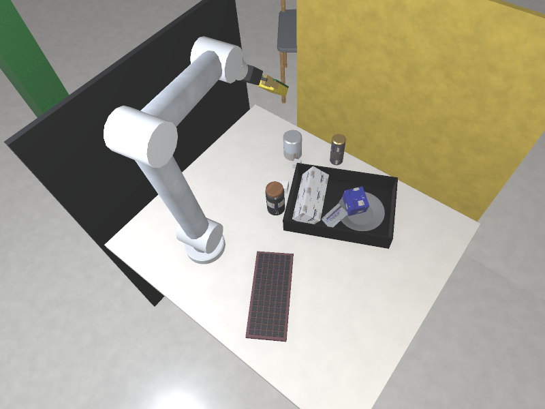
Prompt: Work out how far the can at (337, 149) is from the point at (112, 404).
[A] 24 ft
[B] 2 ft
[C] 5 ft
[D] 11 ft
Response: C

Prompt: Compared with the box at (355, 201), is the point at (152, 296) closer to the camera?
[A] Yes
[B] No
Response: B

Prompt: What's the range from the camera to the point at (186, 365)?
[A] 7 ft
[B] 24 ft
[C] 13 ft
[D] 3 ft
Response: A

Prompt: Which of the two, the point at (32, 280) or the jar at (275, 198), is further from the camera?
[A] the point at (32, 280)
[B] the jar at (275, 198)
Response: A

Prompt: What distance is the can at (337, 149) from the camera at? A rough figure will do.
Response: 5 ft.

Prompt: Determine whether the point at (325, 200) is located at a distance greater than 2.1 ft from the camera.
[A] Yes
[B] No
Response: A

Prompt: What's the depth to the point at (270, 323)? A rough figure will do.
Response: 4 ft.

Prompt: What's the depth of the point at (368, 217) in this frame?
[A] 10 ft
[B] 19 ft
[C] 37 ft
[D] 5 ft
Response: D

